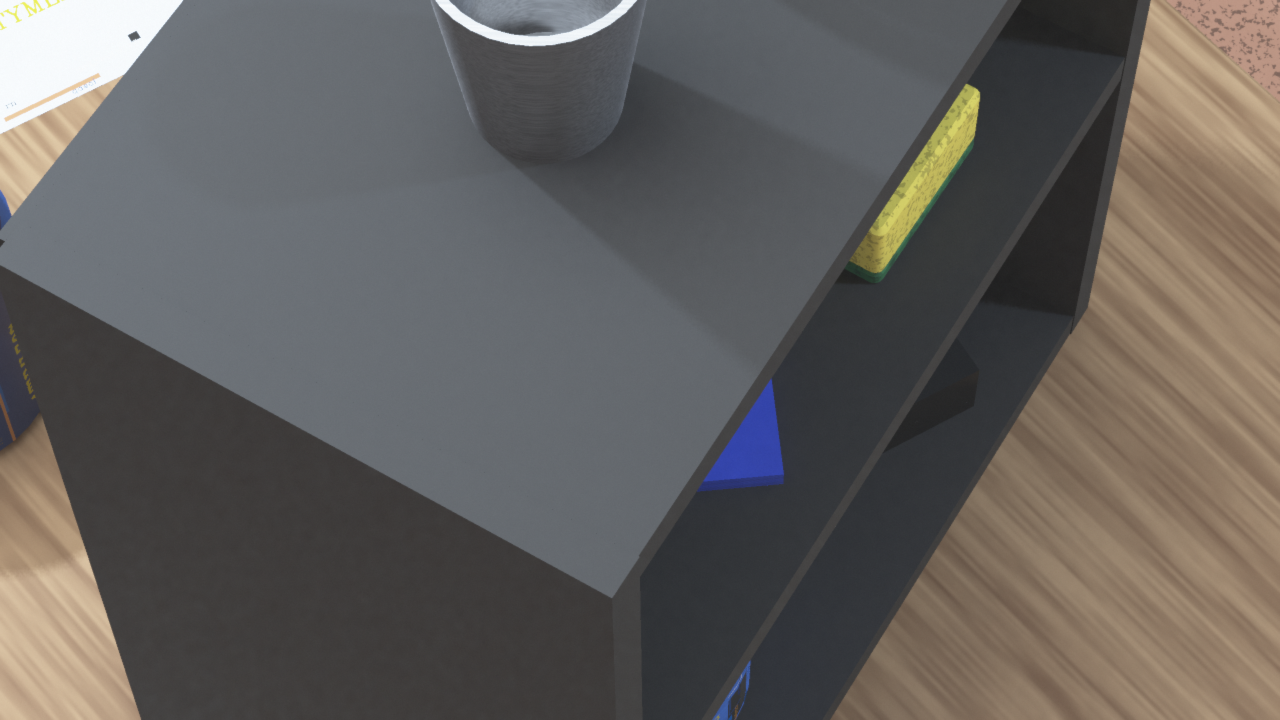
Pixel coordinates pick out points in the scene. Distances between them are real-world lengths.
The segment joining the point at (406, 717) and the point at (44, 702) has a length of 0.28 m.
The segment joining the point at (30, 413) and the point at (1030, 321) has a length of 0.40 m.
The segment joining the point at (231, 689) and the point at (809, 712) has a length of 0.25 m.
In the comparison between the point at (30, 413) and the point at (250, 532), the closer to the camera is the point at (250, 532).
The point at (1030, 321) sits 1.45 m from the camera.
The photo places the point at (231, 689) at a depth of 1.24 m.
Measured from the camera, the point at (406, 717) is 1.16 m away.
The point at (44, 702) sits 1.39 m from the camera.
